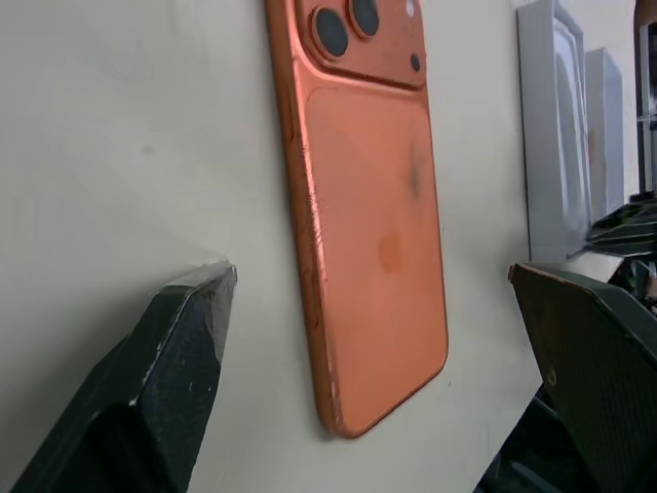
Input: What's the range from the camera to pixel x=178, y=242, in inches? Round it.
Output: About 4 inches.
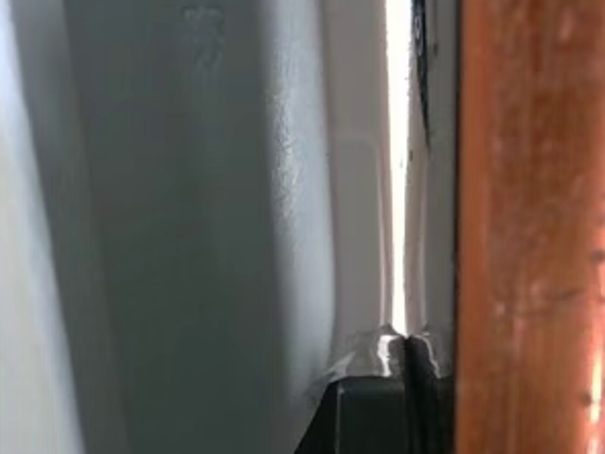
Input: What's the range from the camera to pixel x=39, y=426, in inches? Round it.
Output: About 3 inches.
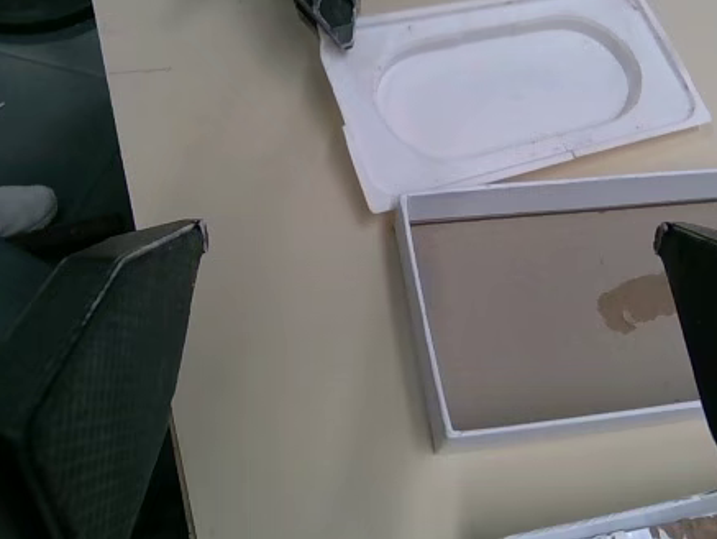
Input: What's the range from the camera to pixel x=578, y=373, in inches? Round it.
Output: About 9 inches.
